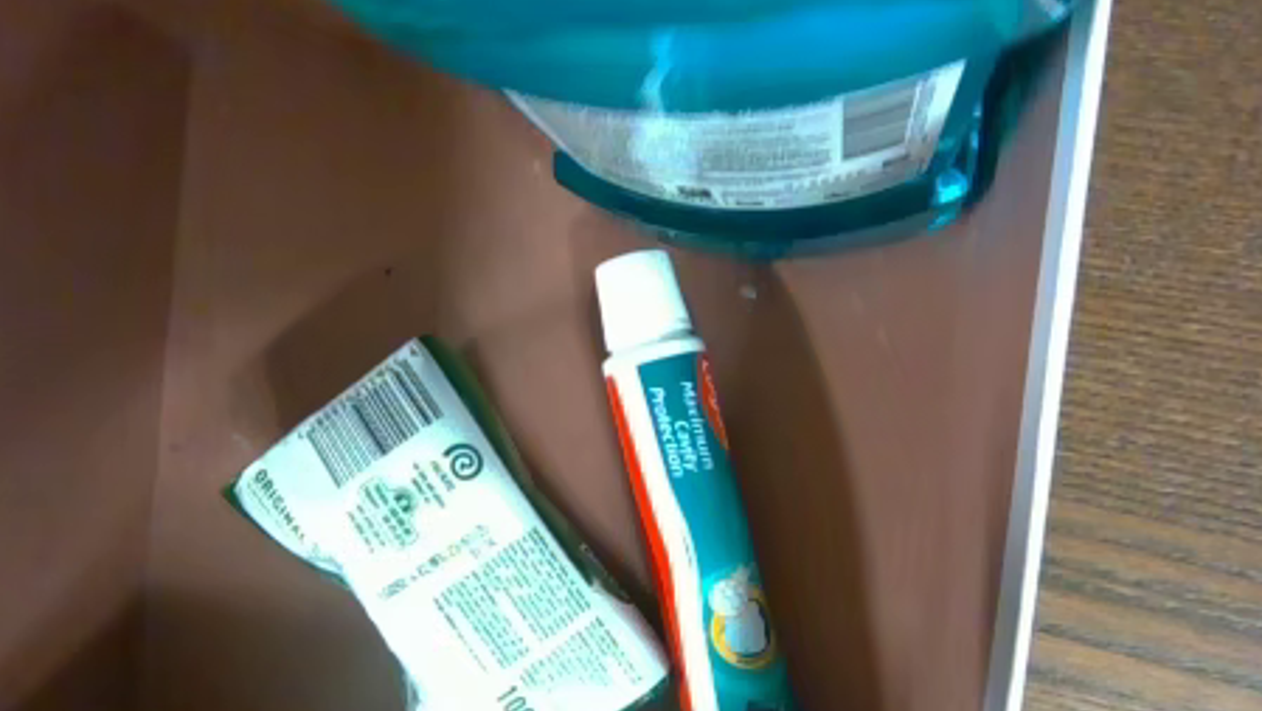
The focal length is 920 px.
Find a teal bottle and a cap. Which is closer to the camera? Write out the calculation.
Teal bottle: at (765, 77), depth ≈ 9.0 cm
Cap: at (633, 279), depth ≈ 18.9 cm
Comparison: 9.0 < 18.9
Closer: teal bottle
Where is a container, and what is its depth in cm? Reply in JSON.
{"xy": [136, 200], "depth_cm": 21.5}
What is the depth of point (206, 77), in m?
0.23
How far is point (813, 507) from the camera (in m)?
0.19
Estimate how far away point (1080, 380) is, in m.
0.18
